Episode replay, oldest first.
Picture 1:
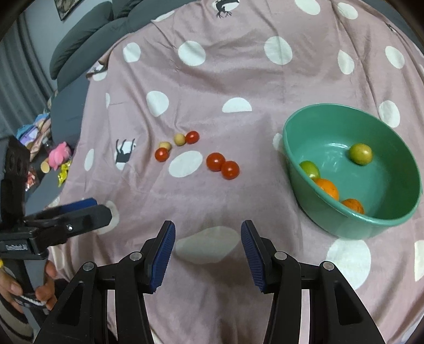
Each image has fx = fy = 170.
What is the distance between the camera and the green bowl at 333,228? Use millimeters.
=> The green bowl at 333,228 has a depth from the camera of 133 millimeters.
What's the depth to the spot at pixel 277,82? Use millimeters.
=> The image puts the spot at pixel 277,82 at a depth of 336 millimeters.
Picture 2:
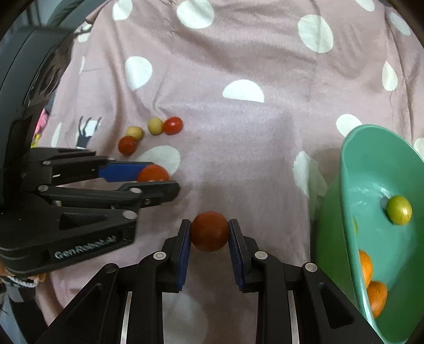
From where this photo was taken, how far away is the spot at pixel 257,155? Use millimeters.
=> The distance from the camera to the spot at pixel 257,155 is 182 millimeters.
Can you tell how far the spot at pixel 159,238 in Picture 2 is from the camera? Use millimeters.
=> In camera coordinates, the spot at pixel 159,238 in Picture 2 has a depth of 146 millimeters.
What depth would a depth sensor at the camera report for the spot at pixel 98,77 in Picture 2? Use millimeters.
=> The image puts the spot at pixel 98,77 in Picture 2 at a depth of 232 millimeters.
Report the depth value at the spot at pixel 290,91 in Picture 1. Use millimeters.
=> From the look of it, the spot at pixel 290,91 in Picture 1 is 339 millimeters from the camera.
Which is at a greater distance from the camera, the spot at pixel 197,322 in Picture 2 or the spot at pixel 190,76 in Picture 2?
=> Between the spot at pixel 197,322 in Picture 2 and the spot at pixel 190,76 in Picture 2, the more distant from the lens is the spot at pixel 190,76 in Picture 2.
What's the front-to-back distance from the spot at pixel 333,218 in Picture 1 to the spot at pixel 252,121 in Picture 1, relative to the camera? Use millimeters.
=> Seen from the camera, the spot at pixel 252,121 in Picture 1 lies further off than the spot at pixel 333,218 in Picture 1 by about 197 millimeters.
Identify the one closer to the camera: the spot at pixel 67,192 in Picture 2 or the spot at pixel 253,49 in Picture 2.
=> Of the spot at pixel 67,192 in Picture 2 and the spot at pixel 253,49 in Picture 2, the shallower in depth is the spot at pixel 67,192 in Picture 2.
